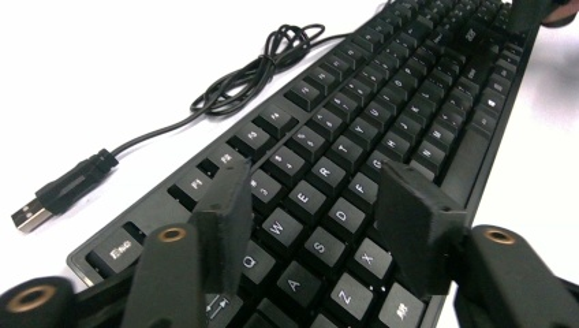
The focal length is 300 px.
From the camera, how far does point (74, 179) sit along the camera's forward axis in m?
0.135

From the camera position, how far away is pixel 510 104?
0.707 feet

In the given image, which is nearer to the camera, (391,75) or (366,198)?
(366,198)

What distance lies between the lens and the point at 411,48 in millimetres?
229

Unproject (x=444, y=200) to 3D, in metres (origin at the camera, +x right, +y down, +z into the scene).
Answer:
(0.038, 0.009, 0.072)

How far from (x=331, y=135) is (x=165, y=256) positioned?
0.119 meters

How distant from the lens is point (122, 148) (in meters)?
0.150

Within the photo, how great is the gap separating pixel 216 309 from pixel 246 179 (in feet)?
0.166

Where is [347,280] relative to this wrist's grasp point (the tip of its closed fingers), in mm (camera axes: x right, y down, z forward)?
(14, 40, 6)

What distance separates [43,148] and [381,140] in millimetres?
183

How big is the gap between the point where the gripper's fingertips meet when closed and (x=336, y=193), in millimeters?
36

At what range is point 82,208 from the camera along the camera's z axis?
13.8 cm

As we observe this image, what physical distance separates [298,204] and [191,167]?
0.052 meters

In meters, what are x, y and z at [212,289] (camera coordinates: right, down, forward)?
(-0.019, 0.030, 0.072)

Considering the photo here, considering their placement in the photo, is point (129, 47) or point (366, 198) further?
point (129, 47)

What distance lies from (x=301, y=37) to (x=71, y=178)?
189 mm

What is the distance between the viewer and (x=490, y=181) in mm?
188

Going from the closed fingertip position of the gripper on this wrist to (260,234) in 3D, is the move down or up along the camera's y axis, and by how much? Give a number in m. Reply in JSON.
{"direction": "down", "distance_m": 0.022}

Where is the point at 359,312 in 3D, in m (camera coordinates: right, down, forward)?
(0.027, 0.057, 0.113)

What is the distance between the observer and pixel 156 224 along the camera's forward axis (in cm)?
12.1

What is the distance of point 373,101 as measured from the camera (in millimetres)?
183

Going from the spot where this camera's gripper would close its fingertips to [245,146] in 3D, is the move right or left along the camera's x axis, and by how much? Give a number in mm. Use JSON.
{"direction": "left", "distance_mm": 32}

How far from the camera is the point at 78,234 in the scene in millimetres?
131

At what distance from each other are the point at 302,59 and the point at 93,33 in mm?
151
